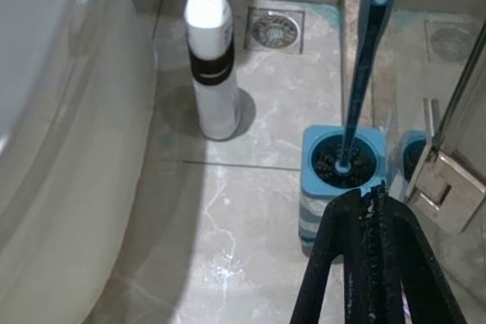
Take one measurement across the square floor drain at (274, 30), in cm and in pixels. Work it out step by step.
Actual size ≈ 9.4 cm
Endpoints: (246, 28), (302, 32)
Size in pixels = √((302 - 246)² + (32 - 28)²) = 56 px
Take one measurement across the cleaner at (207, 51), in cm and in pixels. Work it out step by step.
Actual size ≈ 5.5 cm
Endpoints: (190, 54), (233, 49)
Size in pixels = √((233 - 190)² + (54 - 49)²) = 43 px
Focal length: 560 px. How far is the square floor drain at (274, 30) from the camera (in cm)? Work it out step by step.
Distance = focal length · actual size / size in pixels = 560 · 9.4 / 56 = 94.0 cm
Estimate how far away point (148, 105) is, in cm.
84.9
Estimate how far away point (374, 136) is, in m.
0.657
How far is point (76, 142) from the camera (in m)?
0.562
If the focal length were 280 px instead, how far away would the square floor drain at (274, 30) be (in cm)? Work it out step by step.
Distance = focal length · actual size / size in pixels = 280 · 9.4 / 56 = 47.0 cm
